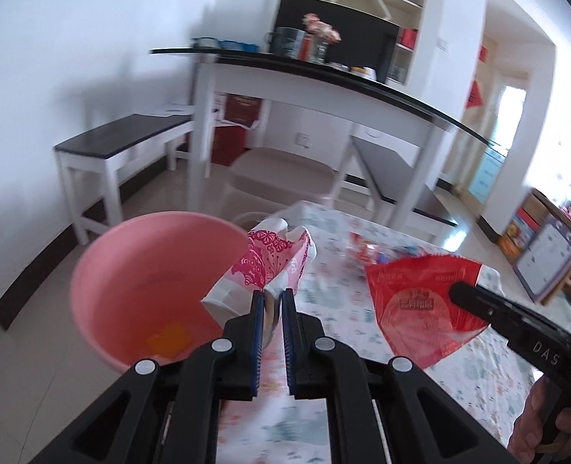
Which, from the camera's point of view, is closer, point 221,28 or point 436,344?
point 436,344

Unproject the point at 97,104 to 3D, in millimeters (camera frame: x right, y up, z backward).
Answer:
(-768, 536, -711)

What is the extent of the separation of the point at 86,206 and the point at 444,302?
121.8 cm

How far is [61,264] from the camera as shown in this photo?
70.5 cm

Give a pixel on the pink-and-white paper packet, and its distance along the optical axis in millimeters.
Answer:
[271,268], 143 millimeters

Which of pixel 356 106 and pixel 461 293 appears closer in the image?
pixel 461 293

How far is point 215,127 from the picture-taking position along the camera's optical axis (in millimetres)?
1564

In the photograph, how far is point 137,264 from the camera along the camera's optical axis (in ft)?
0.992

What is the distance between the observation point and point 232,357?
0.249ft

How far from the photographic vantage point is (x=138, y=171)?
123.5cm

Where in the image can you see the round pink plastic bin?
(114, 268)

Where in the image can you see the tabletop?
(478, 369)

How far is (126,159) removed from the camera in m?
0.674

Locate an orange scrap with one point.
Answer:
(172, 337)

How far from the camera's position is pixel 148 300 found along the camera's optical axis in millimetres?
336

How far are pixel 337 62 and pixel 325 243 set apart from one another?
1259 mm

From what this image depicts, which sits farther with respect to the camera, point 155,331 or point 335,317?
point 155,331

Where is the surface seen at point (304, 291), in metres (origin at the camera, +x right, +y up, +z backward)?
(0.024, -0.074, -0.304)

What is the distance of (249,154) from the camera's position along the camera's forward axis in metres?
0.689

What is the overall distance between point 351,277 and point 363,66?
1346 mm

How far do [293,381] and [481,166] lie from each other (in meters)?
3.567
